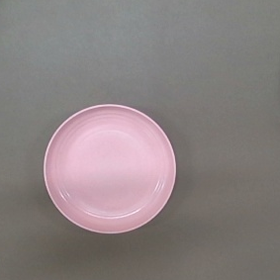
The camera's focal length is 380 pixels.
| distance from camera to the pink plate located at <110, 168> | 59.5 centimetres |
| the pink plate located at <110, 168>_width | 19.8 centimetres |
